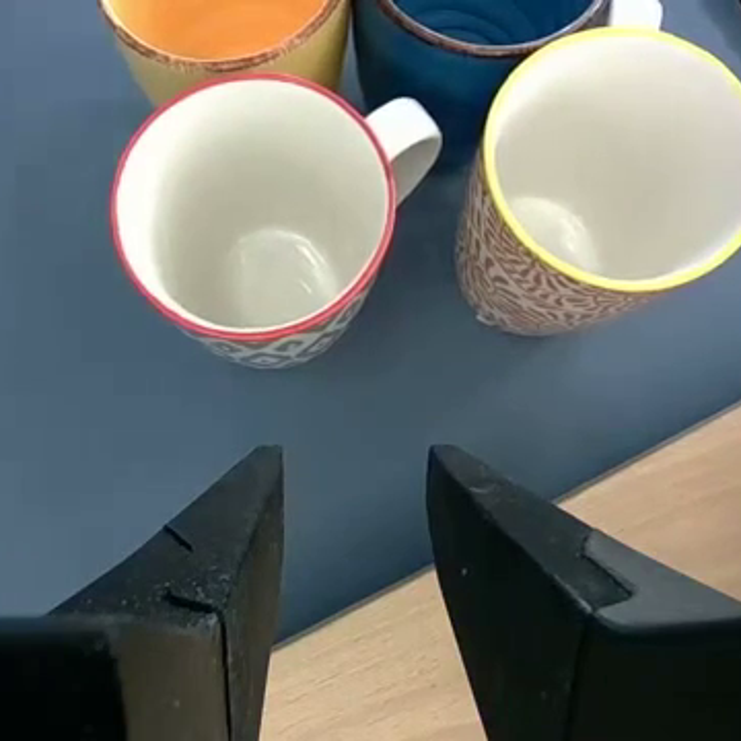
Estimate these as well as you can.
### The yellow-rimmed patterned mug seen at column 622, row 175 stays put; if you carried the red-rimmed white mug seen at column 252, row 223 there, would you move it right or left across the image?
[1] left
[2] right
2

### Hey, if I nudge the gripper 30 centimetres forward, are the fingertips going to end up past the red-rimmed white mug seen at column 252, row 223?
[1] No
[2] Yes
2

### Hey, if I nudge the gripper 40 centimetres forward, are the fingertips going to end up past the yellow-rimmed patterned mug seen at column 622, row 175?
[1] Yes
[2] No
1

